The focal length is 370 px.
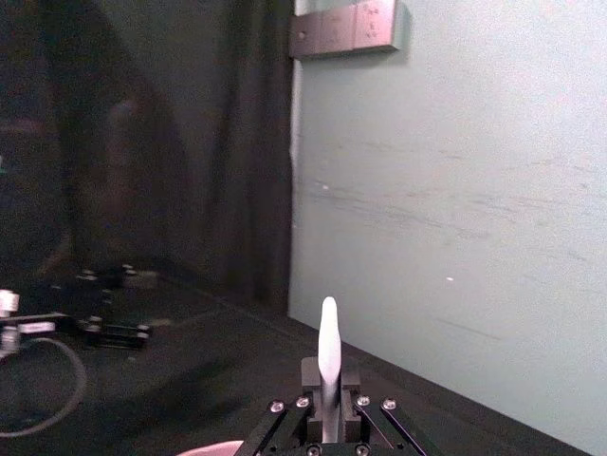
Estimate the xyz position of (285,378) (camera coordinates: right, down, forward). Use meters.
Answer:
(-0.021, 0.184, 0.459)

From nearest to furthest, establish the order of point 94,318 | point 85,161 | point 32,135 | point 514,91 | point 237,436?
point 94,318 < point 237,436 < point 514,91 < point 32,135 < point 85,161

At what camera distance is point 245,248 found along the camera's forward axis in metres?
0.963

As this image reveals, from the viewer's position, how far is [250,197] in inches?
36.69

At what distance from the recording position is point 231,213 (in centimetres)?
92.9

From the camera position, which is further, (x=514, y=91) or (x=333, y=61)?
(x=333, y=61)

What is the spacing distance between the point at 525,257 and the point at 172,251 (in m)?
0.750

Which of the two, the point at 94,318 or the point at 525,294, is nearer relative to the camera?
the point at 94,318

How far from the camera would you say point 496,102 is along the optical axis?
0.652 metres

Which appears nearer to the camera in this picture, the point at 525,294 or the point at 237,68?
the point at 525,294

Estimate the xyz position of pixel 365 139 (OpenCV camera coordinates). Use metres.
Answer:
(0.138, -0.198, 0.823)

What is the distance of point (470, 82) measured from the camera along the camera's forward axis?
67.4 cm

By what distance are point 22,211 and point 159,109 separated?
33.0 centimetres

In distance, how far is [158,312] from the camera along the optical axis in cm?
60.6

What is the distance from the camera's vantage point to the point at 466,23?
664 millimetres

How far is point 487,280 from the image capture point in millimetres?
704

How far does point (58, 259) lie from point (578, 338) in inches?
38.61

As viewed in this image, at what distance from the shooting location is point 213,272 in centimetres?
94.9

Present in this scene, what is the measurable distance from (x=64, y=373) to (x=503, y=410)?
0.751 m

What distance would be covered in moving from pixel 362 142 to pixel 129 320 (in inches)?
22.83

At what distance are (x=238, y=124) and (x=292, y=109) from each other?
0.464ft

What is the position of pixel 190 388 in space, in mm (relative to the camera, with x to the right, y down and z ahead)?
(-131, 184, 430)

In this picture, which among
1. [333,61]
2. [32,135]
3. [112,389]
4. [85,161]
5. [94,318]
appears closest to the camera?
[94,318]
